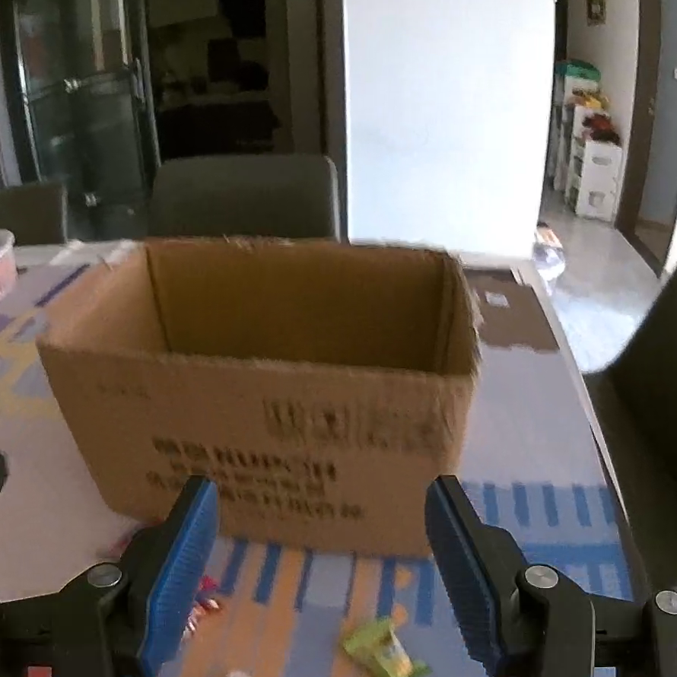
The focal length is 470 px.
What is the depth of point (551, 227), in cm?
284.2
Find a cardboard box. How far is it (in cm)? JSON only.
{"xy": [308, 375], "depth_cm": 19.7}
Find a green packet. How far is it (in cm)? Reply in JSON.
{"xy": [372, 643], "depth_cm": 22.6}
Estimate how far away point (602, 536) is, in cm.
27.4
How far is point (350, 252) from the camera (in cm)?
31.4
